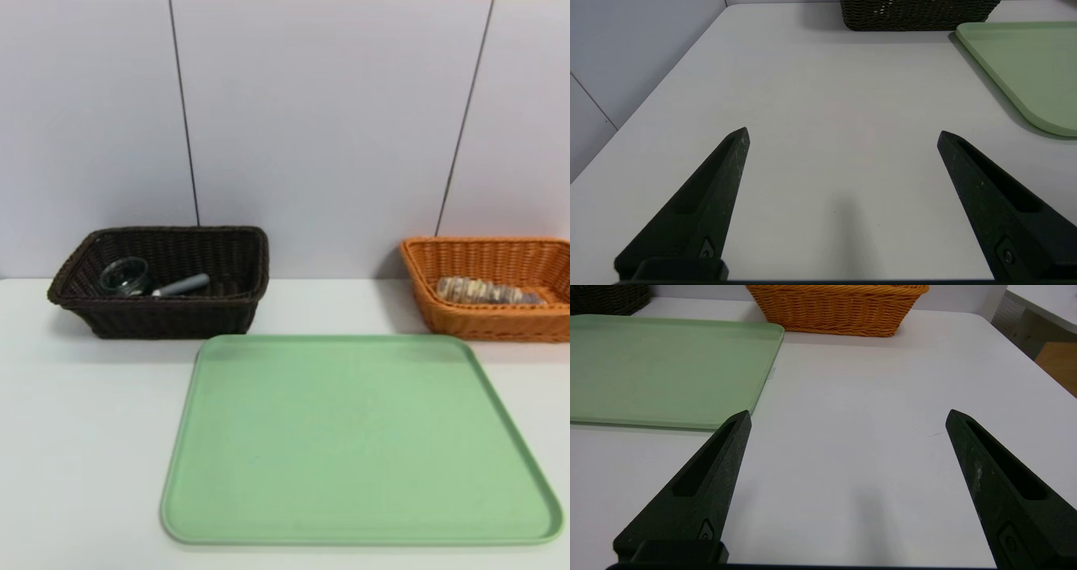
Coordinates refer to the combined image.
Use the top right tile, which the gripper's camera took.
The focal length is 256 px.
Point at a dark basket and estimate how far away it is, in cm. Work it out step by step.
Pixel: (918, 15)
Edge pixels: (842, 16), (988, 16)
Apparent size = 988 - 842 = 146 px
Physical size ≈ 23.8 cm
Distance = focal length × physical size / apparent size = 256 × 23.8 / 146 = 41.7 cm
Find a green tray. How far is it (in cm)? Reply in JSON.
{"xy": [1025, 67], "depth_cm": 33.5}
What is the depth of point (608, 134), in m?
0.267
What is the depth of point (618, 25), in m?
0.276
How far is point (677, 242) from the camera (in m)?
0.065
